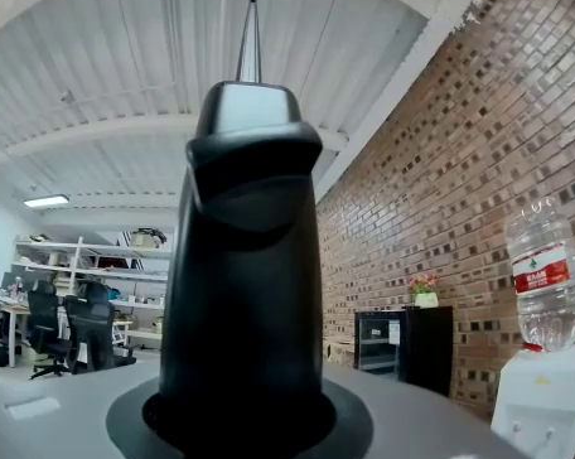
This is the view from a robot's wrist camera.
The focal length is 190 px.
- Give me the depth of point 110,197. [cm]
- 202.0 centimetres
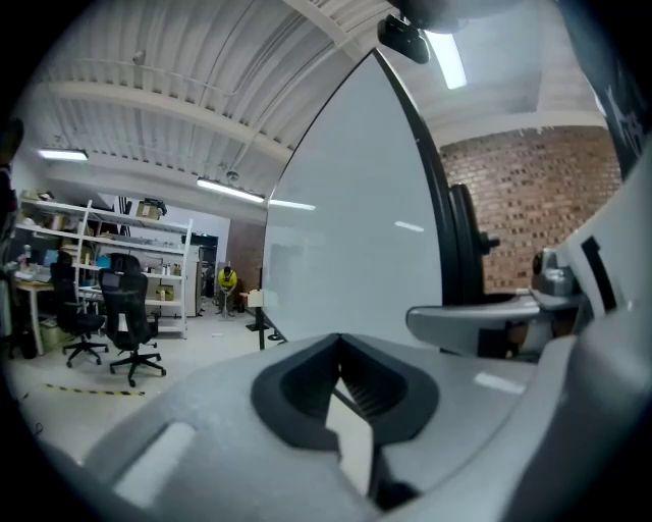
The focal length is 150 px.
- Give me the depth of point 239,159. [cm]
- 146.3 centimetres
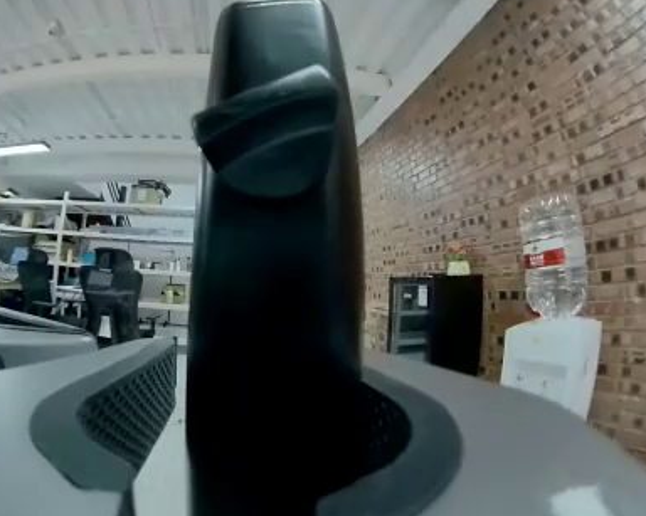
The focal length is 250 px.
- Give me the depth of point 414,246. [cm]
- 176.6 centimetres
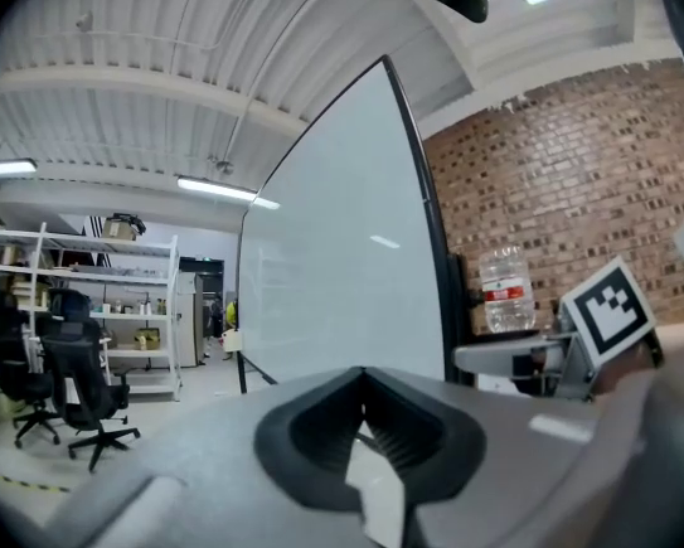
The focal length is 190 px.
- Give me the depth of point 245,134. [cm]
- 138.2 centimetres
